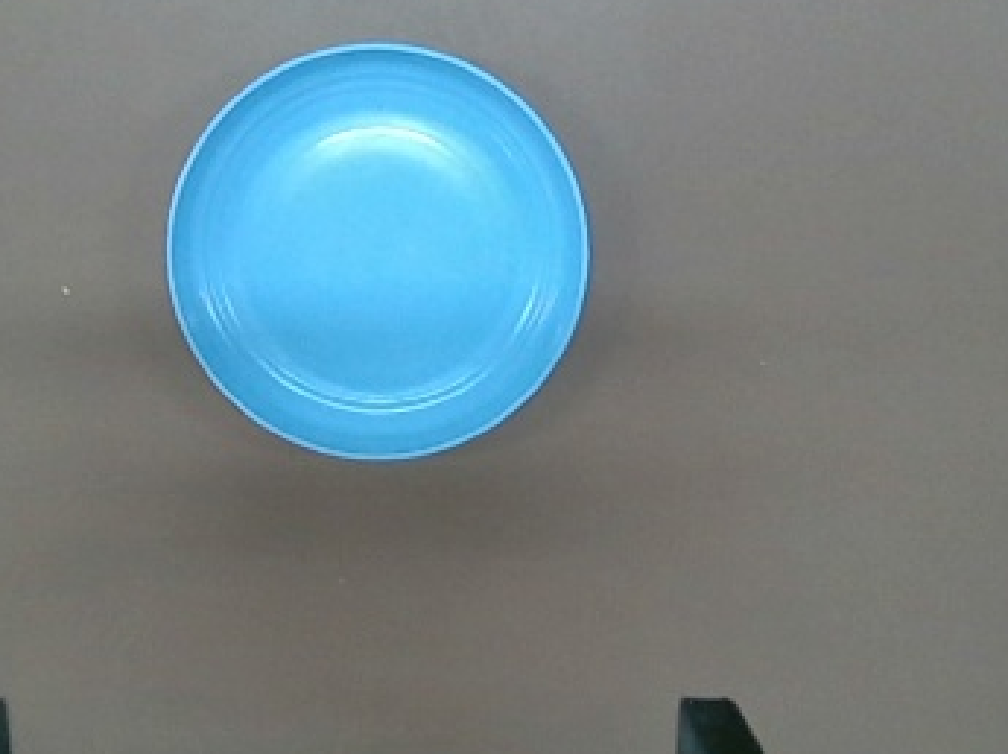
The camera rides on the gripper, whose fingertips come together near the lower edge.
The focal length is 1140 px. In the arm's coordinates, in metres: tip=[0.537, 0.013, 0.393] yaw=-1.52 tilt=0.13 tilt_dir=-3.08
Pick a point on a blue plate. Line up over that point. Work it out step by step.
Blue plate: at (381, 238)
Spot straight below the gripper: (394, 249)
Error right in the picture ≈ -0.006 m
Error up in the picture ≈ 0.005 m
Picture right, in the arm's axes = (cos(yaw), sin(yaw)) = (cos(-1.52), sin(-1.52)) = (0.051, -0.999)
Picture up, in the arm's axes = (-sin(yaw), cos(yaw)) = (0.999, 0.051)
Move = error right * picture right + error up * picture up = -0.006 * (0.051, -0.999) + 0.005 * (0.999, 0.051) = (0.005, 0.006) m
Goal = tip + move = (0.537, 0.013) + (0.005, 0.006) = (0.542, 0.019) m
Length of the move = sqrt(0.005^2 + 0.006^2) = 0.008 m
Already lined up (within 0.02 m)? 0.008 < 0.02, so yes
